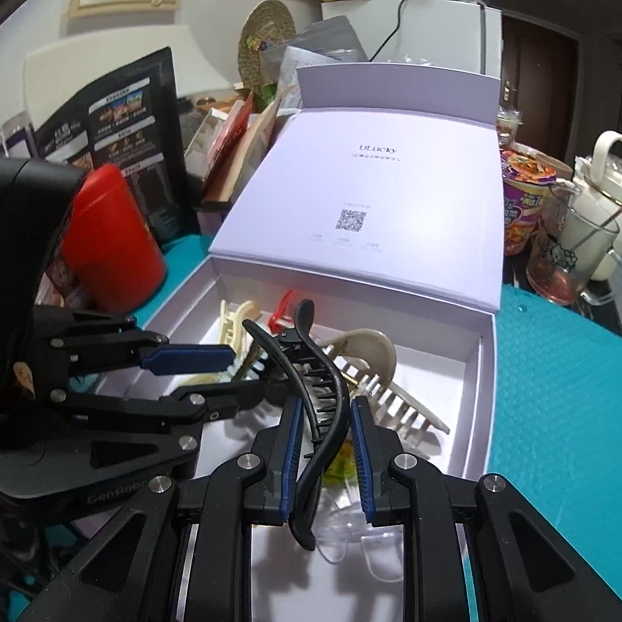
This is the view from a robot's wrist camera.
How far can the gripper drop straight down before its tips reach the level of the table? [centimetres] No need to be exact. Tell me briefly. I'd estimate 6 cm.
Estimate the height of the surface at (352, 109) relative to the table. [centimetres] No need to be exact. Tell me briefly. It's 12 cm up.
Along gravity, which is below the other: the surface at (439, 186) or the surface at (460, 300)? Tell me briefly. The surface at (460, 300) is lower.
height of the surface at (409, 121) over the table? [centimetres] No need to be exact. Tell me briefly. Its height is 11 cm.
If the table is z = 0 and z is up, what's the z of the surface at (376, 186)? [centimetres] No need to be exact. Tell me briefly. It's 8 cm up.
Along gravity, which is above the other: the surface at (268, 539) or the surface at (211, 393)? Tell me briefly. The surface at (211, 393) is higher.
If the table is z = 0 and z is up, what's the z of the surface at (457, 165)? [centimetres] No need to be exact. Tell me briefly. It's 9 cm up.
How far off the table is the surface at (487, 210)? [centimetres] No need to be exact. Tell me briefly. Its height is 8 cm.
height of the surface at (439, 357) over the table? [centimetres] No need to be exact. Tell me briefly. Its height is 0 cm.
